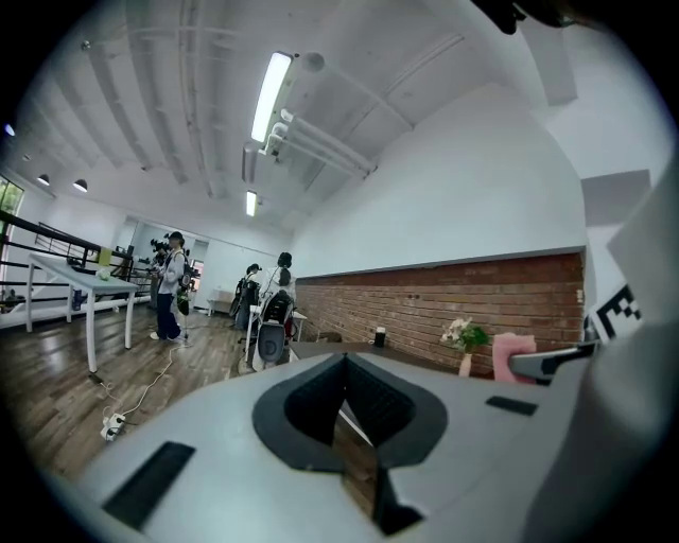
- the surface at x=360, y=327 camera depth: 1.65m
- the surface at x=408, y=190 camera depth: 1.29m
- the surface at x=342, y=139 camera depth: 1.78m
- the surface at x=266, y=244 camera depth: 4.51m
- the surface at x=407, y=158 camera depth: 1.37m
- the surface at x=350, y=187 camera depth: 2.34m
